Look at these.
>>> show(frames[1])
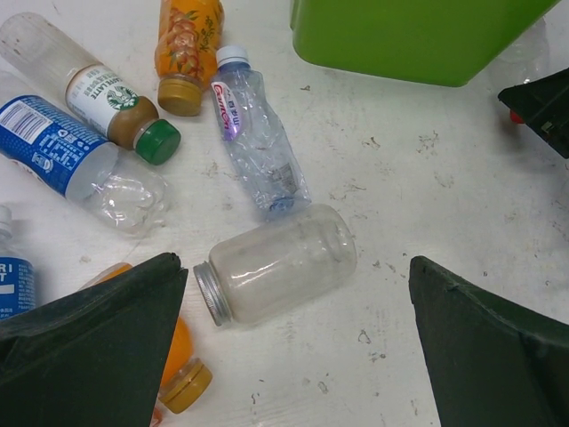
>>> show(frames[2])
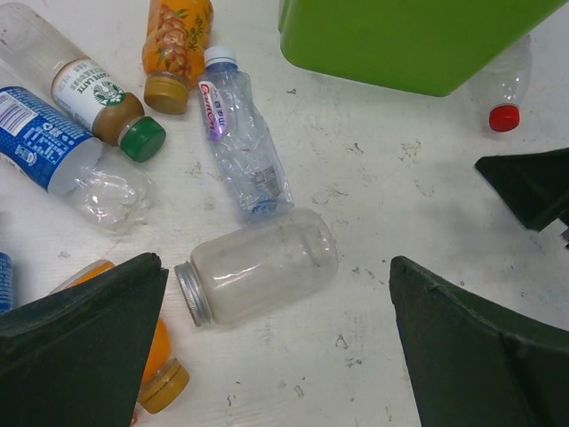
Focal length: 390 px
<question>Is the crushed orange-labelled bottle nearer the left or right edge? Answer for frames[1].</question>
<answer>left</answer>
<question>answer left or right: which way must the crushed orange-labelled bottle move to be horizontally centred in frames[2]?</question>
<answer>right</answer>
